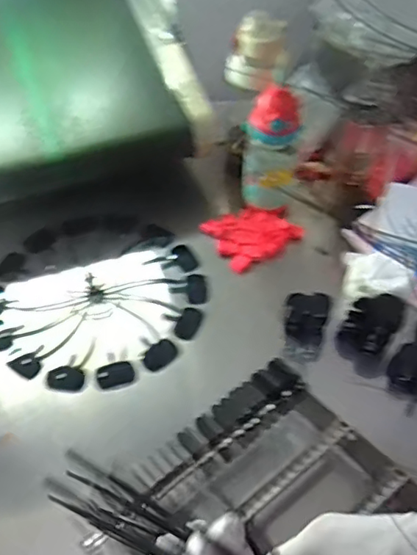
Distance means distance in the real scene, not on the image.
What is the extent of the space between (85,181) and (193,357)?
1.120 ft

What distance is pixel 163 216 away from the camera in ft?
3.244

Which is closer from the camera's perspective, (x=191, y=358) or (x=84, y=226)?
(x=191, y=358)

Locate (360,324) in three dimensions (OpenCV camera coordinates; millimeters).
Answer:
(199, 64, 770)

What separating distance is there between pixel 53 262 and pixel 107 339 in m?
0.174

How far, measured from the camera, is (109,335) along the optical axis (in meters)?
0.802

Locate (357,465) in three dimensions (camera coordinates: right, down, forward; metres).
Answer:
(0.172, 0.218, 0.660)

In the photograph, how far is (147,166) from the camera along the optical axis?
0.943m

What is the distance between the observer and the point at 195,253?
90.9 cm

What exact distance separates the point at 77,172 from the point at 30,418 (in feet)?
1.292

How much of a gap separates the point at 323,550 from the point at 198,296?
0.493 metres

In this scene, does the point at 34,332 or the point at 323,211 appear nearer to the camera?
the point at 34,332

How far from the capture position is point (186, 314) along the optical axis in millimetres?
823

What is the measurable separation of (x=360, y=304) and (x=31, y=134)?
21.44 inches

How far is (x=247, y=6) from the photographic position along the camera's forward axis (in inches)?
39.99

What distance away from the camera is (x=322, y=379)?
81.9 cm

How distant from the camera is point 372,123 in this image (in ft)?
2.913

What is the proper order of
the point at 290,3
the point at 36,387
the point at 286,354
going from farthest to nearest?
1. the point at 290,3
2. the point at 286,354
3. the point at 36,387

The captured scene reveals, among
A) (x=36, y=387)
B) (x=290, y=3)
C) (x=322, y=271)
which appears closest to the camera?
(x=36, y=387)

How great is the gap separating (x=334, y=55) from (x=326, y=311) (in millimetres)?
449

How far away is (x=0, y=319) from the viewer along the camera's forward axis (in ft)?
2.692

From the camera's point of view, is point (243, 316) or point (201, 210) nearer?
point (243, 316)

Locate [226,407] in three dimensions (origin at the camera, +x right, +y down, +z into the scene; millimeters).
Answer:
(20, 142, 616)
